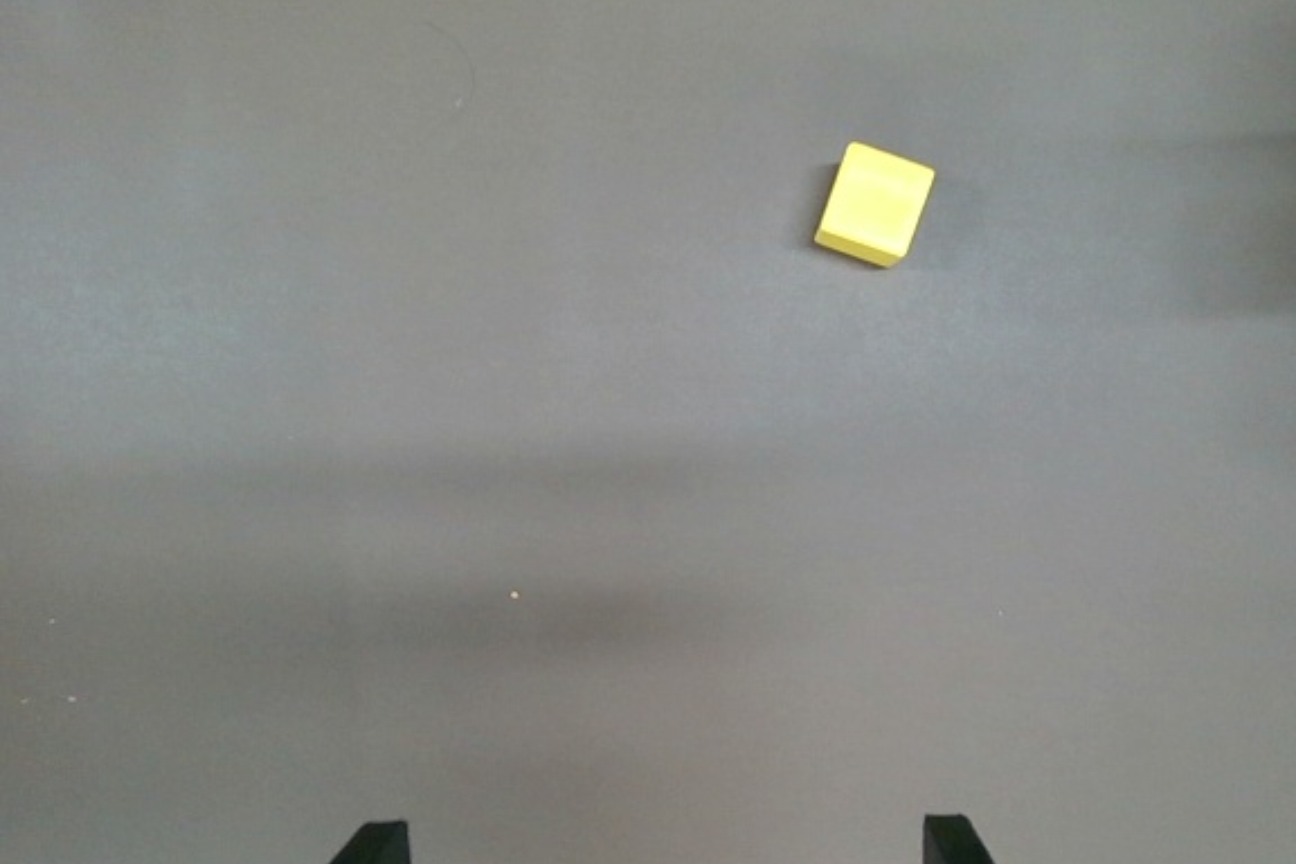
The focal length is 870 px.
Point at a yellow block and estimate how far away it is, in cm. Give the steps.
Location: (883, 187)
Endpoints: (857, 258), (892, 156)
Span in pixels = √((892 − 857)² + (258 − 156)²) = 108 px
Physical span ≈ 5.7 cm
Distance = focal length × physical span ÷ span in pixels = 870 × 5.7 ÷ 108 = 45.9 cm
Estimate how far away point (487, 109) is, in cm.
52.2
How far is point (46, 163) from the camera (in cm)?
53.4
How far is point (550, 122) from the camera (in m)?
0.522
